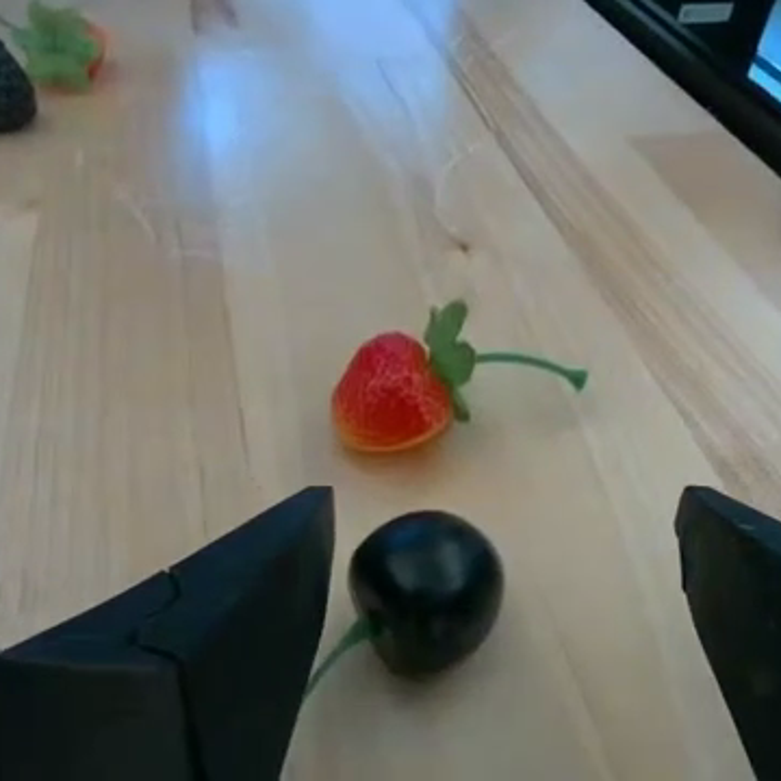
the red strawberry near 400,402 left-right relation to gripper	left
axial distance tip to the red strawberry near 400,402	0.03m
